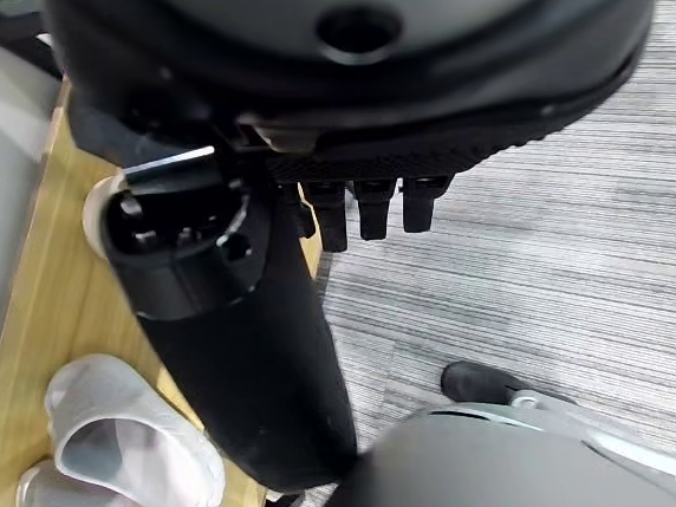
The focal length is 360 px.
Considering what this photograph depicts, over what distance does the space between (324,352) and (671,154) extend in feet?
2.12

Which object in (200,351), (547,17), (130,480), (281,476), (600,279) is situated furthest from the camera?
(600,279)

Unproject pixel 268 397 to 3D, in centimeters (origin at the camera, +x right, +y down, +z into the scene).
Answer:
(-1.6, 3.4, 8.3)

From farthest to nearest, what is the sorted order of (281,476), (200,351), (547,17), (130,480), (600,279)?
1. (600,279)
2. (130,480)
3. (281,476)
4. (200,351)
5. (547,17)

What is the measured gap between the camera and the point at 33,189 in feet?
1.17

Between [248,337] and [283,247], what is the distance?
0.02 meters

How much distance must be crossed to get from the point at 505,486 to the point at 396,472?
25 mm

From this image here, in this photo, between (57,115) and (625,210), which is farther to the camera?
(625,210)

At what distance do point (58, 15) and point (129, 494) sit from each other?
0.42m

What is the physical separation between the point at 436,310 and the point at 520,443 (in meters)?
0.48

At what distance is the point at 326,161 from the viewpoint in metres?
0.07

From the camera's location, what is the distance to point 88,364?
37.3 centimetres

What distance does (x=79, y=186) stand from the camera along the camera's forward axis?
38.7 cm

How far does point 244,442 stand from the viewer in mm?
89

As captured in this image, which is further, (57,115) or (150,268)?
(57,115)

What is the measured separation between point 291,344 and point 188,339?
2.2 centimetres

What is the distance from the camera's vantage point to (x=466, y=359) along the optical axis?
536 mm

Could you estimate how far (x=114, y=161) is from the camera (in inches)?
2.57

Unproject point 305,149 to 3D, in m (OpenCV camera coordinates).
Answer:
(-0.006, -0.019, 0.065)

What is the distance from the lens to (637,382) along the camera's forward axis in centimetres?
47.6

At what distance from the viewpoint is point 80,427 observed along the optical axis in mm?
338

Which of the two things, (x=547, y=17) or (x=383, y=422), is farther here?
(x=383, y=422)

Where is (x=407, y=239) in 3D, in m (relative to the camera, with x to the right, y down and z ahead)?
(0.115, -0.024, 0.595)
